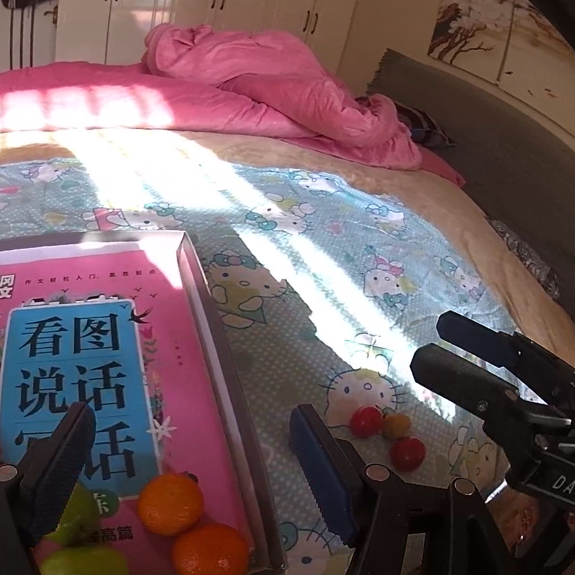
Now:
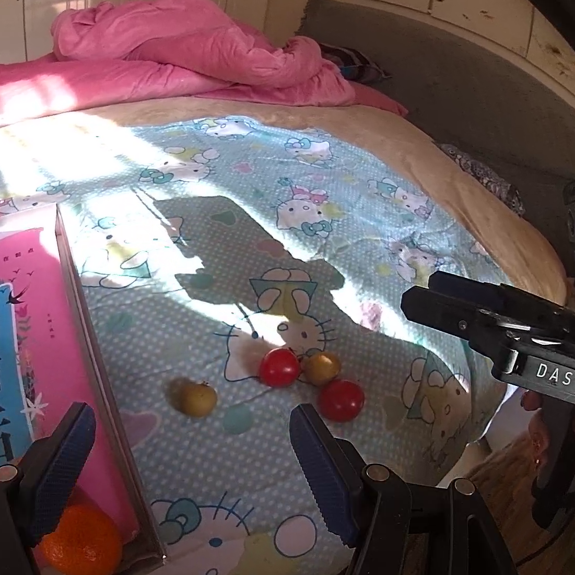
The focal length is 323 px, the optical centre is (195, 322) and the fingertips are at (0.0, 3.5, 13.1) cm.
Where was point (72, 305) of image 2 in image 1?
[199, 337]
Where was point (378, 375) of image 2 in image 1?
[434, 436]
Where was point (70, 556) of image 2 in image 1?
[202, 567]
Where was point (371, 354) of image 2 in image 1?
[430, 418]
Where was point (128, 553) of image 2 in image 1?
[247, 567]
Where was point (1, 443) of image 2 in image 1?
[122, 459]
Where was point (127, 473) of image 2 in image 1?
[251, 498]
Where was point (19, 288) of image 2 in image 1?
[142, 307]
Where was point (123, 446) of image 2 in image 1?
[253, 476]
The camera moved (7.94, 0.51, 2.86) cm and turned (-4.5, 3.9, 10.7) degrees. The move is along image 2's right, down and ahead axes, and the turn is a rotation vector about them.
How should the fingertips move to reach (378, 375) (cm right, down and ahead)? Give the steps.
Same point in image 1: (434, 436)
Lens distortion: too large to triangulate
Depth ~ 22.5 cm
Right of the camera ~ 14.5 cm
Down from the camera ~ 4.2 cm
From the fingertips = (right, down, depth) - fingertips = (14.5, 4.2, 22.5) - (0.0, 3.5, 13.1) = (14.5, 0.7, 9.4) cm
Between the fingers? no
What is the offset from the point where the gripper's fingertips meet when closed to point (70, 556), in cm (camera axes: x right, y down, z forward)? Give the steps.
Same point in image 1: (202, 567)
Lens distortion: too large to triangulate
Depth ~ 11.3 cm
Right of the camera ~ -5.9 cm
Down from the camera ~ 10.9 cm
From the fingertips = (right, down, depth) - fingertips = (-5.9, 10.9, 11.3) - (0.0, 3.5, 13.1) = (-5.9, 7.4, -1.8) cm
Between the fingers? no
